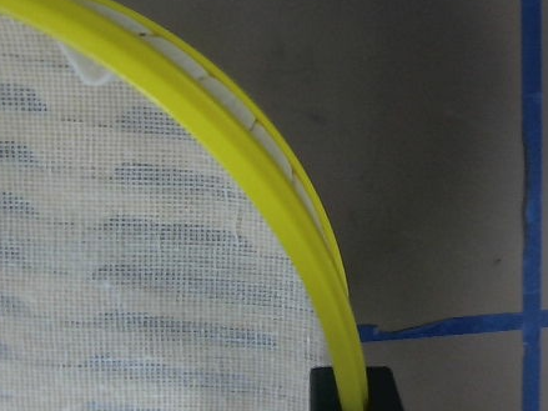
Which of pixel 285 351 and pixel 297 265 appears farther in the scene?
pixel 285 351

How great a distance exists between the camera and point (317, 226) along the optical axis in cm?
13.7

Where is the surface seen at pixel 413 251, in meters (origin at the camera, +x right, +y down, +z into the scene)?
(0.072, 0.024, 0.293)

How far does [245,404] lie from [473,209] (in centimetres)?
16.8

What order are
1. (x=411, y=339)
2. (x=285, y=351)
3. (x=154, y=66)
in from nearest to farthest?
1. (x=154, y=66)
2. (x=285, y=351)
3. (x=411, y=339)

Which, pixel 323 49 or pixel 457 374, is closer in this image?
pixel 323 49

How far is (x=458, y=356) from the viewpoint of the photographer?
304mm

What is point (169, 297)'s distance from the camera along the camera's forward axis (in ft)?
0.567

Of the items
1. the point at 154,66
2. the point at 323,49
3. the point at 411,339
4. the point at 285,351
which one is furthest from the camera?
the point at 411,339

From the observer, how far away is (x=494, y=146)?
0.282m

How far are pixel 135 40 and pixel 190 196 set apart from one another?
0.169 ft

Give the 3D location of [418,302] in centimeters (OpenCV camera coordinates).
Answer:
(7.6, 5.1, 29.9)

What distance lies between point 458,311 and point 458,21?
5.80 inches

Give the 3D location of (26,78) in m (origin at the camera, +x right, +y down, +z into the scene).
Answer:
(-0.065, -0.034, 0.156)

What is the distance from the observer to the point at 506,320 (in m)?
0.299

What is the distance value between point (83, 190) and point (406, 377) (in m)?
0.210

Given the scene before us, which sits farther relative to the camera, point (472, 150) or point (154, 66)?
point (472, 150)

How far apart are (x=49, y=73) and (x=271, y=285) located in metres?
0.082

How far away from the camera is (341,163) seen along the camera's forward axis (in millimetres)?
286

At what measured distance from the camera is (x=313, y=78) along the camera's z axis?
0.278 metres

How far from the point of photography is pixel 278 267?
0.161 m

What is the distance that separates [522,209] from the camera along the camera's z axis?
28.8cm

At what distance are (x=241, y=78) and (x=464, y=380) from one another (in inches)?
7.76
